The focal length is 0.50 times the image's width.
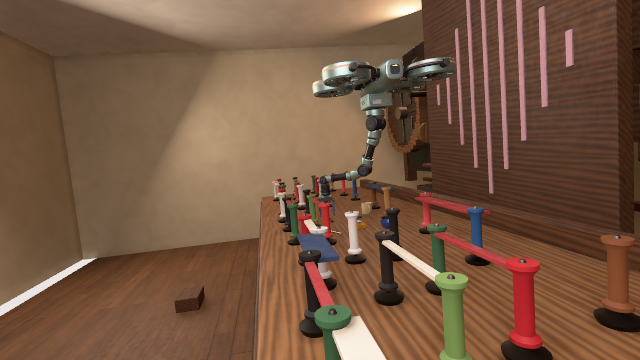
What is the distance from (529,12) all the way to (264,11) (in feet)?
10.336

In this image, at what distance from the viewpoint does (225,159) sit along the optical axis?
18.665ft

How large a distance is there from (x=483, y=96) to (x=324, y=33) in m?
3.326

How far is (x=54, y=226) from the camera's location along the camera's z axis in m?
4.806

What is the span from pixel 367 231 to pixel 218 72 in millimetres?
4481

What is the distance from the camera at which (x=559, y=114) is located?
1.923 meters

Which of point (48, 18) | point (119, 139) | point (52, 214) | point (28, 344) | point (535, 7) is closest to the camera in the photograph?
point (535, 7)

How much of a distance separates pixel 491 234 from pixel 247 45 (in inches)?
190.78

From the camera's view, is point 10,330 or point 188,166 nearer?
point 10,330

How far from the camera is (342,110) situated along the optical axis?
5.977m

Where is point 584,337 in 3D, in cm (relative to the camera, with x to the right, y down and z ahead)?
(70.4, 41.9, 88.1)

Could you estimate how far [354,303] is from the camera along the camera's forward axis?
119.2 centimetres

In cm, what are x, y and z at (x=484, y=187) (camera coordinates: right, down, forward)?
(131.7, 6.0, 264.9)

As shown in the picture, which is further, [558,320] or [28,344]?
[28,344]

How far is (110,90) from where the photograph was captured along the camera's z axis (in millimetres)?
5317

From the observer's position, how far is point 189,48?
5324 mm

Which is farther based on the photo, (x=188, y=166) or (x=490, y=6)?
(x=188, y=166)

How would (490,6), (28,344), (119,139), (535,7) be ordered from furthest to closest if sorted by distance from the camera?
(119,139) → (28,344) → (490,6) → (535,7)

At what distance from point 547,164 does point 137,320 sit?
355.6 centimetres

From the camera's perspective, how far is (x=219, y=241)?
576.3 centimetres

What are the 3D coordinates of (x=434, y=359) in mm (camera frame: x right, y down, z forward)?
(292, 458, 845)

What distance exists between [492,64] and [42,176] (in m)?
5.685

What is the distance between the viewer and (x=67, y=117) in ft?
17.188
